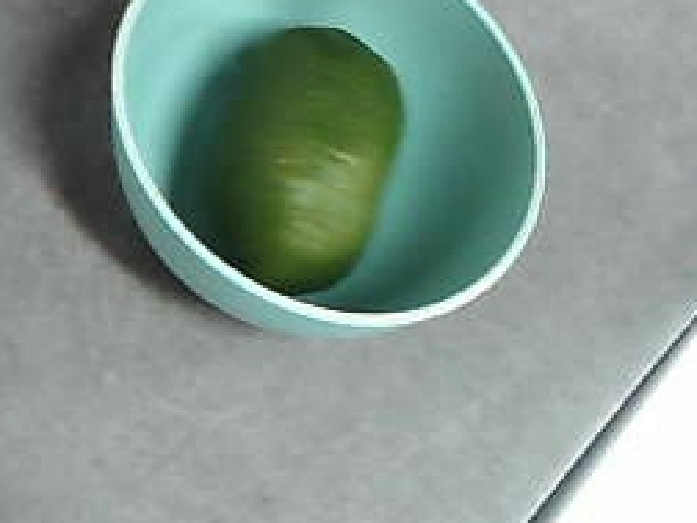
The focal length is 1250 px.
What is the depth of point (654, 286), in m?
0.419
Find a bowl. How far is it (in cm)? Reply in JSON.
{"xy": [471, 161], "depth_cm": 36.9}
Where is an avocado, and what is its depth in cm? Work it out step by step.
Location: (311, 125)
Opposite edges: (220, 134), (385, 183)
Size in pixels = √((385 - 220)² + (183 - 134)²) = 172 px
Physical size ≈ 4.8 cm
Depth = focal length × physical size / size in pixels = 1250 × 4.8 / 172 = 34.9 cm
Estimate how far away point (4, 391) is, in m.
0.332
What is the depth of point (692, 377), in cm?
41.2
